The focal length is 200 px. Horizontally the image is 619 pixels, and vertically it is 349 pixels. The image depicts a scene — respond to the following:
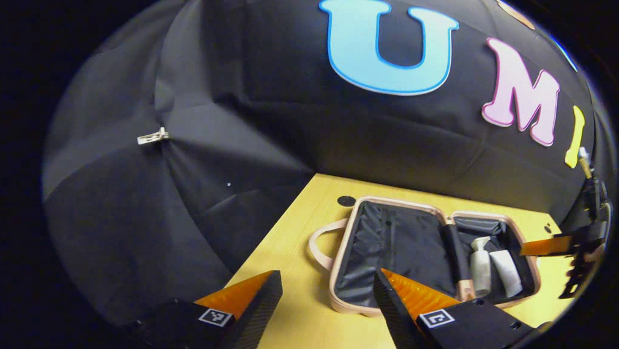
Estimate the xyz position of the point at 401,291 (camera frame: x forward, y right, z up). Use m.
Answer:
(0.093, 0.056, -0.084)

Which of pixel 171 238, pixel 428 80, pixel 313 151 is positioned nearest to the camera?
pixel 428 80

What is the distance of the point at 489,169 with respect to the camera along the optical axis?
406mm

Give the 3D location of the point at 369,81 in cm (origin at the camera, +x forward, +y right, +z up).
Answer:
(37.5, 12.6, 23.9)

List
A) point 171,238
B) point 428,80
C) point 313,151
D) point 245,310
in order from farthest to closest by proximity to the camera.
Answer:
point 313,151 → point 171,238 → point 428,80 → point 245,310

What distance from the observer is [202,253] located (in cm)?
50.0

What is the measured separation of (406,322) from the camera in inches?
2.33

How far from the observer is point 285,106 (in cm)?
49.6

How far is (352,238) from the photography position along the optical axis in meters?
0.358

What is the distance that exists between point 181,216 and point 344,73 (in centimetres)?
59.4

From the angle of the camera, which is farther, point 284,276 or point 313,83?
point 313,83

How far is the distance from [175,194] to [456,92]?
775 millimetres

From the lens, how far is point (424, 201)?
1.814ft

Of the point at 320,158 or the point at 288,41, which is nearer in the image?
the point at 288,41

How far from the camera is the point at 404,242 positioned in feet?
1.127

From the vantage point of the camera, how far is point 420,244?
0.330 meters

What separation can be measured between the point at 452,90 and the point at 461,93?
1.04 inches

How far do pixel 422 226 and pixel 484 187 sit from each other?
0.339 metres

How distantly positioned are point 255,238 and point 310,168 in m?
0.343

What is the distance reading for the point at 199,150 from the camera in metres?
0.495

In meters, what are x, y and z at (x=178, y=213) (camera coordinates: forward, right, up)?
(0.455, -0.379, -0.115)

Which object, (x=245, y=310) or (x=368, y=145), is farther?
(x=368, y=145)

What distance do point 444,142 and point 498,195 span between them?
1.196ft
